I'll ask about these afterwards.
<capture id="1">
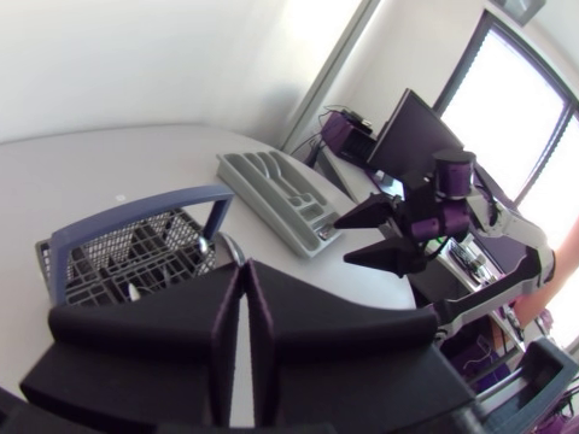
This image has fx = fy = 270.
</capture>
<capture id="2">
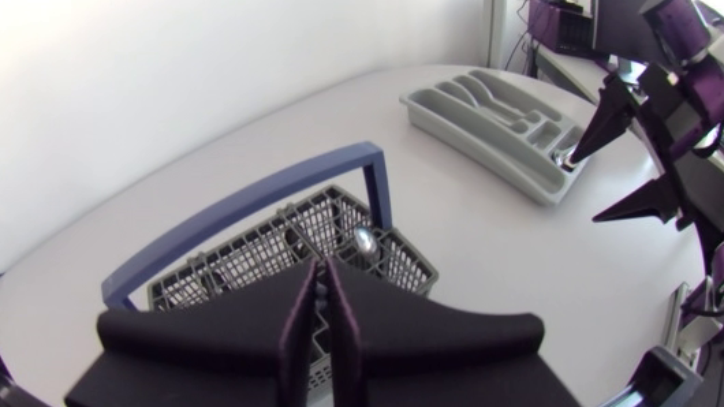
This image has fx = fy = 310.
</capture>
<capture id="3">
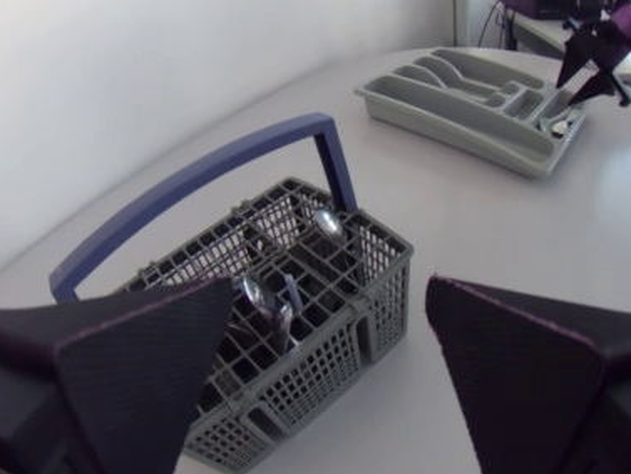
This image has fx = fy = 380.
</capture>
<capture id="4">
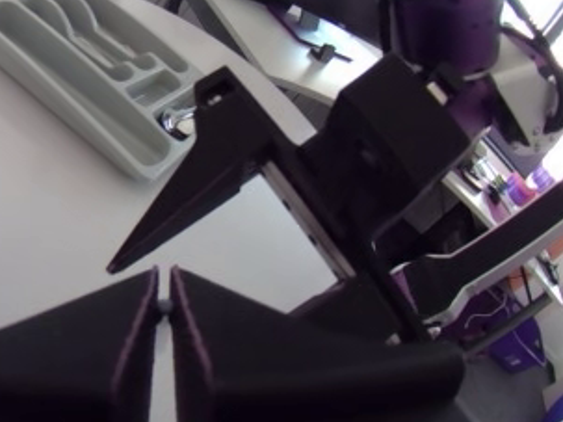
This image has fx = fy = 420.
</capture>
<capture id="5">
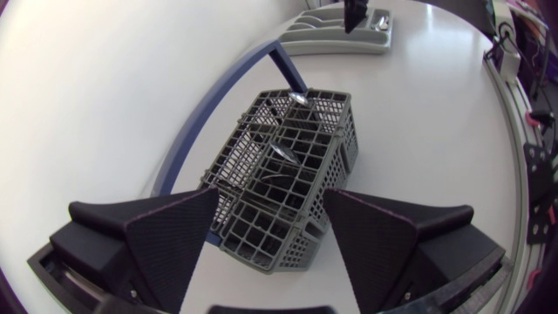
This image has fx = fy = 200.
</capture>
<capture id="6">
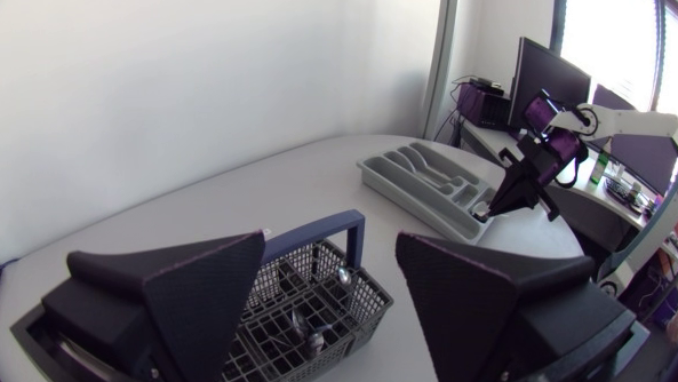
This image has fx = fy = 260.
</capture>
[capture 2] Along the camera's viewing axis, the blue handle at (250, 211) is 17 cm out.
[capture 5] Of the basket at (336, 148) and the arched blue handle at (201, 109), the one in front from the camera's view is the arched blue handle.
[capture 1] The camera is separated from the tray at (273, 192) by 72 cm.
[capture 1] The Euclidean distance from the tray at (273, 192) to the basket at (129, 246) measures 47 cm.
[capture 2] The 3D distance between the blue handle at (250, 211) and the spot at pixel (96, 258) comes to 46 cm.
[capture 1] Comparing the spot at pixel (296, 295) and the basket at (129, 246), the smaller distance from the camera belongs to the spot at pixel (296, 295).
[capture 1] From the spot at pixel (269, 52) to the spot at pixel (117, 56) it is 64 cm.
